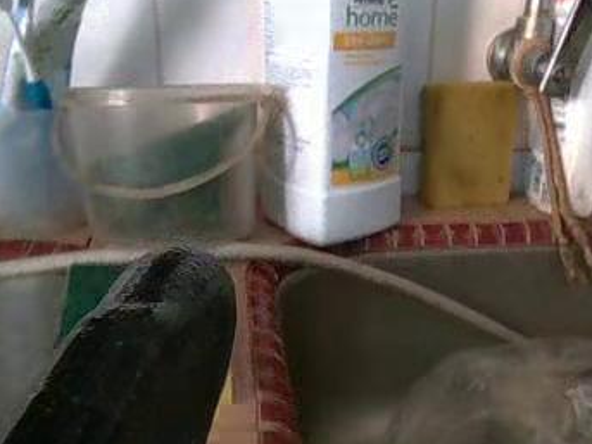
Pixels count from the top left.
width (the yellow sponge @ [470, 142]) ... 6.8 centimeters
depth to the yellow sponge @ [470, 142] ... 49.8 centimeters
